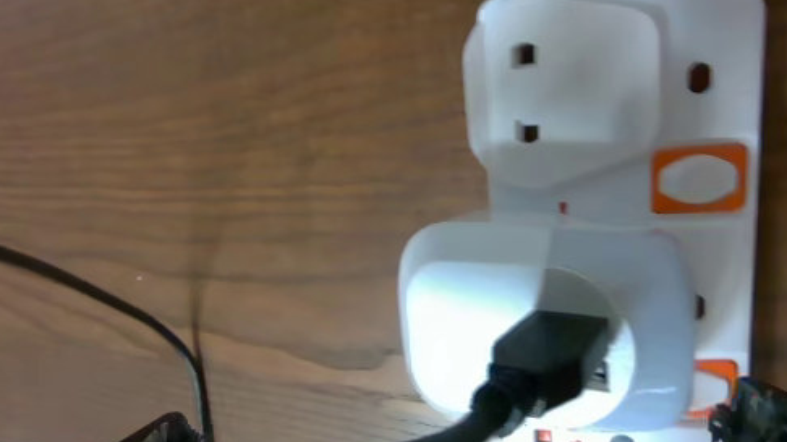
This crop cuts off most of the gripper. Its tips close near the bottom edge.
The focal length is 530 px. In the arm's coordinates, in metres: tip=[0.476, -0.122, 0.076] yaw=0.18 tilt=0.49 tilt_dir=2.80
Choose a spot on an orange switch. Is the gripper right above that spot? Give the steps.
Orange switch: pixel (700, 178)
Going straight down, the gripper lands at: (495, 376)
Error right in the image: about 0.040 m
Error up in the image: about 0.045 m
Image right, in the arm's axes = (cos(yaw), sin(yaw)) = (cos(0.18), sin(0.18)) = (0.984, 0.179)
Image up, in the arm's axes = (-sin(yaw), cos(yaw)) = (-0.179, 0.984)
Move = error right * image right + error up * image up = 0.040 * (0.984, 0.179) + 0.045 * (-0.179, 0.984) = (0.031, 0.051) m
Goal = tip + move = (0.476, -0.122) + (0.031, 0.051) = (0.507, -0.071) m
Distance to move = sqrt(0.031^2 + 0.051^2) = 0.060 m
Lined up (within 0.02 m)? 0.060 >= 0.02, so no
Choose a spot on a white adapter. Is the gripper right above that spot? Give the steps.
White adapter: pixel (553, 306)
Going straight down, the gripper lands at: (495, 376)
Error right in the image: about 0.014 m
Error up in the image: about 0.020 m
Image right, in the arm's axes = (cos(yaw), sin(yaw)) = (cos(0.18), sin(0.18)) = (0.984, 0.179)
Image up, in the arm's axes = (-sin(yaw), cos(yaw)) = (-0.179, 0.984)
Move = error right * image right + error up * image up = 0.014 * (0.984, 0.179) + 0.020 * (-0.179, 0.984) = (0.010, 0.022) m
Goal = tip + move = (0.476, -0.122) + (0.010, 0.022) = (0.486, -0.100) m
Distance to move = sqrt(0.010^2 + 0.022^2) = 0.024 m
Lined up (within 0.02 m)? 0.024 >= 0.02, so no
